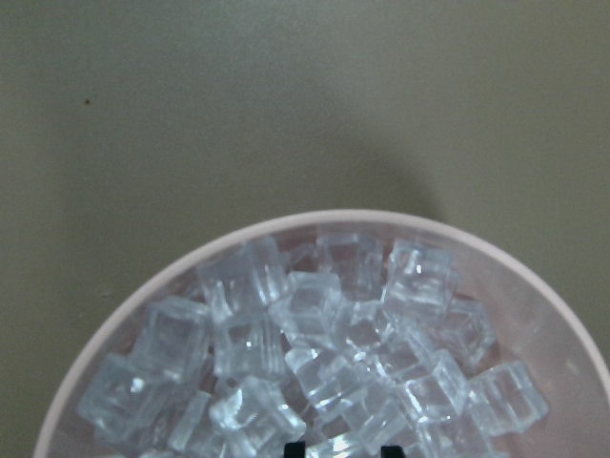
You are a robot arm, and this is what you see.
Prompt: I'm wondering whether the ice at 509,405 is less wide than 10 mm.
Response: no

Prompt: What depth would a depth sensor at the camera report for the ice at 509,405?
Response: 186 mm

